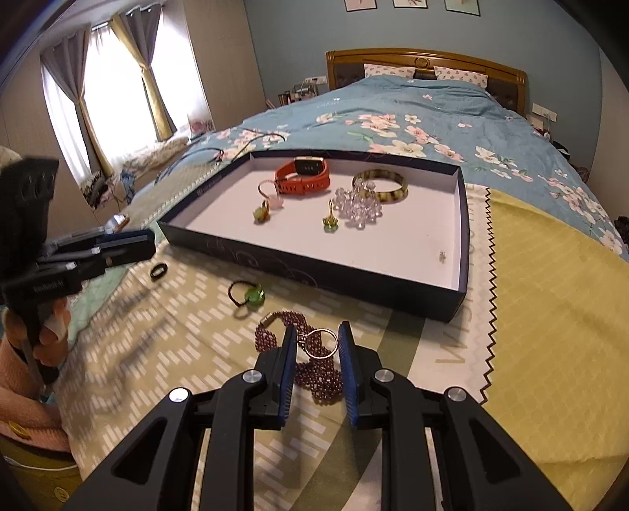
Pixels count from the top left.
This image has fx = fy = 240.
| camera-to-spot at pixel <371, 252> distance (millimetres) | 190 |
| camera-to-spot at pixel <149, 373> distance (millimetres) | 140 |
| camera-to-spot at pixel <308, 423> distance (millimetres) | 112 |
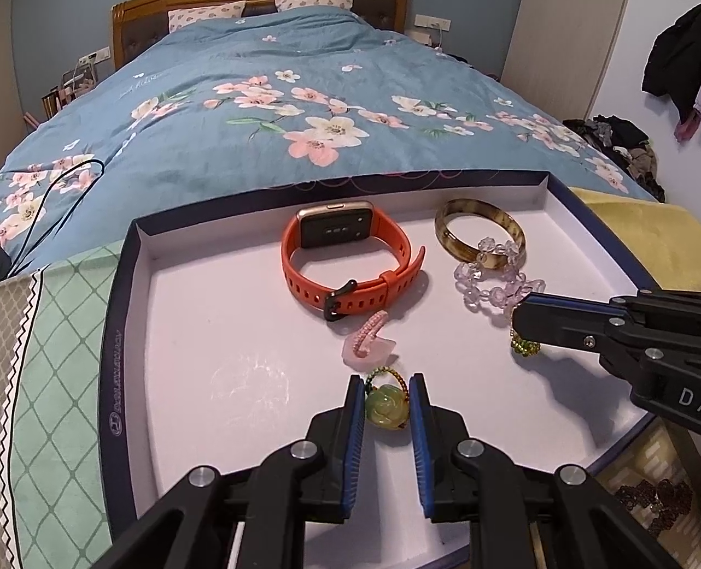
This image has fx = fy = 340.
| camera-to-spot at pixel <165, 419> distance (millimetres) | 120 |
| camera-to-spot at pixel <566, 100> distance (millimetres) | 1520 |
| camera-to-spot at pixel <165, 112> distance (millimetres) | 472 |
